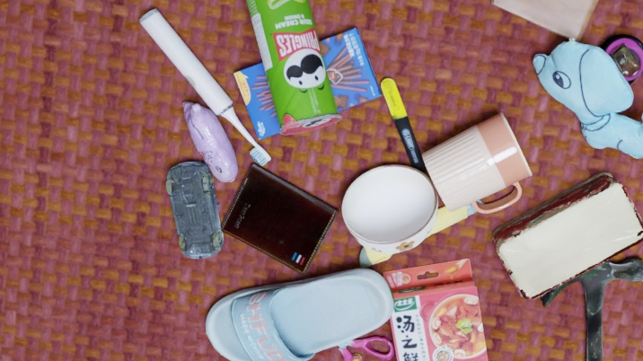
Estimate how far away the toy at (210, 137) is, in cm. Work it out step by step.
Edge pixels: (191, 102), (230, 182)
Real span across the line of sight ≈ 10.5 cm
Apparent span = sqrt((230 - 191)^2 + (182 - 102)^2) = 89 px
Focal length ≈ 820 px
Distance from the camera = focal length * real span / apparent span = 820 * 10.5 / 89 = 96.7 cm
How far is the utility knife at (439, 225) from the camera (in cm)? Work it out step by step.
Edge pixels: (359, 262), (472, 204)
Real span across the line of sight ≈ 15.6 cm
Apparent span = sqrt((472 - 359)^2 + (262 - 204)^2) = 127 px
Distance from the camera = focal length * real span / apparent span = 820 * 15.6 / 127 = 100.7 cm
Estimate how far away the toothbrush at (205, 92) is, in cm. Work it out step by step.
Edge pixels: (146, 12), (268, 162)
Real span across the line of sight ≈ 23.0 cm
Apparent span = sqrt((268 - 146)^2 + (162 - 12)^2) = 193 px
Distance from the camera = focal length * real span / apparent span = 820 * 23.0 / 193 = 97.7 cm
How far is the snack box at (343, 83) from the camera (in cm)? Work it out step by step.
Edge pixels: (246, 107), (370, 62)
Real span across the line of sight ≈ 15.7 cm
Apparent span = sqrt((370 - 246)^2 + (107 - 62)^2) = 132 px
Distance from the camera = focal length * real span / apparent span = 820 * 15.7 / 132 = 97.5 cm
